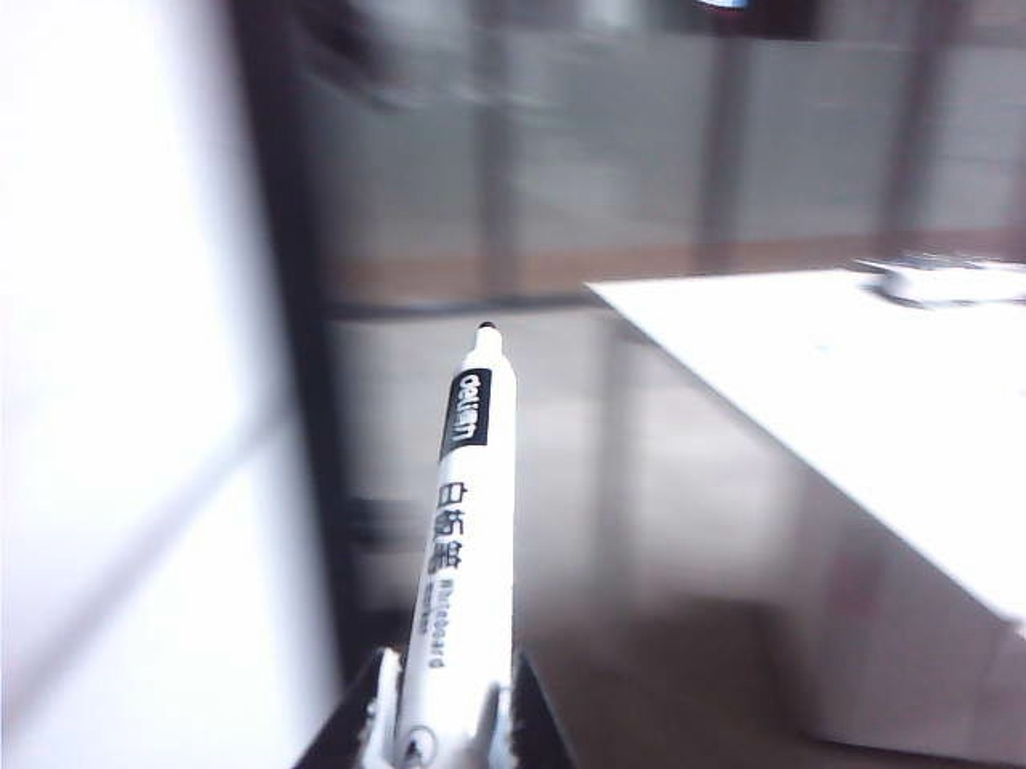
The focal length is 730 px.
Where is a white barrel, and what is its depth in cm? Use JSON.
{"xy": [460, 636], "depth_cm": 10.4}
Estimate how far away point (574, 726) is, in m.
1.24
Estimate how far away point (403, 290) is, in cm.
298.5
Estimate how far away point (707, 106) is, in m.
3.04
